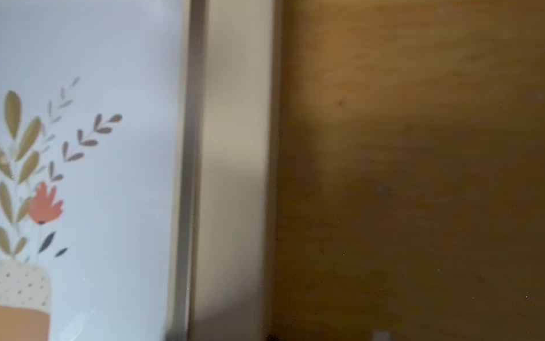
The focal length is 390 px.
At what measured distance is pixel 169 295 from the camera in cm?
9.1

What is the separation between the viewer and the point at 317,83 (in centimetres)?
10.4

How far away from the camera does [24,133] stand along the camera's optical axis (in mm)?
97

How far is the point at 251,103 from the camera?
0.09 metres

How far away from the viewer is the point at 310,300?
0.10m

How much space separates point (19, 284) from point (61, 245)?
0.051 ft

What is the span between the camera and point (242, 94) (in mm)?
91

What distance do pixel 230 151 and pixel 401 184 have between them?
42 mm

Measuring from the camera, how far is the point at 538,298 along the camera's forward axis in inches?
3.88

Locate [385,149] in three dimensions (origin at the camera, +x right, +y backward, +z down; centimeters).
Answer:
(2.6, -10.2, -0.5)

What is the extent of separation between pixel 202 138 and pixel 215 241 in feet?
0.07

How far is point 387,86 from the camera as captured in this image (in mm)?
103

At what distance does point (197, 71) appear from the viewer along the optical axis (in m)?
0.09

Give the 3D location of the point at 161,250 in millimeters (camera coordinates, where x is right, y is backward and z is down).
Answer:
(-28, -94, 19)

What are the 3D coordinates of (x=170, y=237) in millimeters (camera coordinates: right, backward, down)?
(-26, -94, 15)

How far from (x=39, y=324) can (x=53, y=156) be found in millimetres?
42

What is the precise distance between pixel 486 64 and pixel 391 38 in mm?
21
